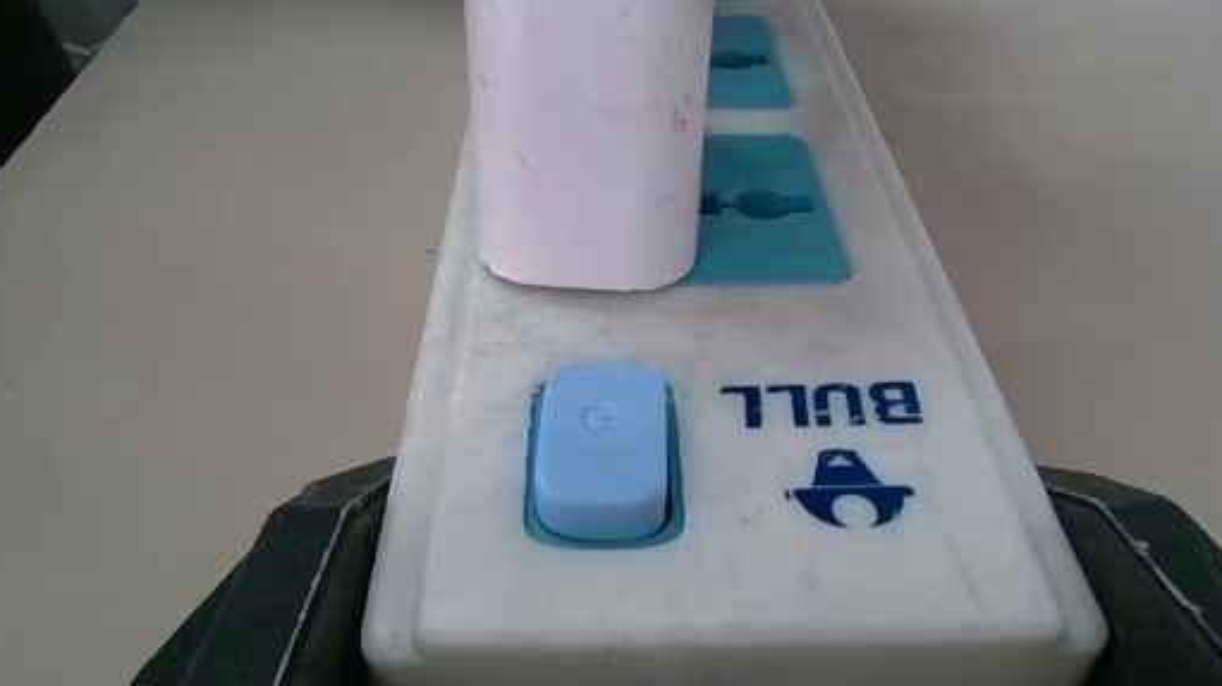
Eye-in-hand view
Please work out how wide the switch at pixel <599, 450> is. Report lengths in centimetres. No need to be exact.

about 1cm

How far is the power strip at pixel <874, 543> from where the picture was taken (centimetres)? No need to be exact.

about 7cm

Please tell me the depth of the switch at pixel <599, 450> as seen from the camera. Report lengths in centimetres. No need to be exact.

about 8cm

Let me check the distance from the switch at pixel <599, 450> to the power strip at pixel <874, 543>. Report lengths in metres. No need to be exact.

about 0.02m

